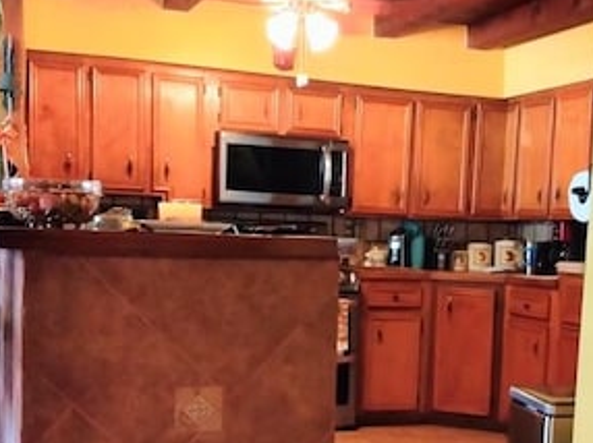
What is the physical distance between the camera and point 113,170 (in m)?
4.96

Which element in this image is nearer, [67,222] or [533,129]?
[67,222]

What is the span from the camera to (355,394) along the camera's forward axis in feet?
16.3

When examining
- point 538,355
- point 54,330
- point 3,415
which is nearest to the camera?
point 54,330

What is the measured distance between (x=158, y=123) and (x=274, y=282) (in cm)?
242

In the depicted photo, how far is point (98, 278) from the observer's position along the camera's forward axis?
264 centimetres

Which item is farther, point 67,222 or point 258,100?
point 258,100

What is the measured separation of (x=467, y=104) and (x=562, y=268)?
144 cm

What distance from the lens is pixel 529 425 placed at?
247 centimetres

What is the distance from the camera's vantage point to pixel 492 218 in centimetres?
557

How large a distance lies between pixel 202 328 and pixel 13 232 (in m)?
0.59

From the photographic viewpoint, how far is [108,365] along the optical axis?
2665 mm

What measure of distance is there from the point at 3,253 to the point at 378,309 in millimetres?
2396

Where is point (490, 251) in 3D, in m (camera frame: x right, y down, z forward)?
(1.16, 0.18, 5.46)

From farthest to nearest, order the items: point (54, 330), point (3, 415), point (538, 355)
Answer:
point (538, 355), point (3, 415), point (54, 330)

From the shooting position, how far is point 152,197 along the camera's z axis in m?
5.11

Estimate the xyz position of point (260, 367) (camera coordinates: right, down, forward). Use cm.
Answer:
(-11, 45, 282)

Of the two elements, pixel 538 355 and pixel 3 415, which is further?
pixel 538 355

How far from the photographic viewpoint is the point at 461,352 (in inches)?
200

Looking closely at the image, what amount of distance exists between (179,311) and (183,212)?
526 millimetres

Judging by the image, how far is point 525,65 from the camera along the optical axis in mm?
5518

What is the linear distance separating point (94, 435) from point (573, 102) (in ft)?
11.2

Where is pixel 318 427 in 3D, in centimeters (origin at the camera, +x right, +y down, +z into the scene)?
(7, 65, 289)
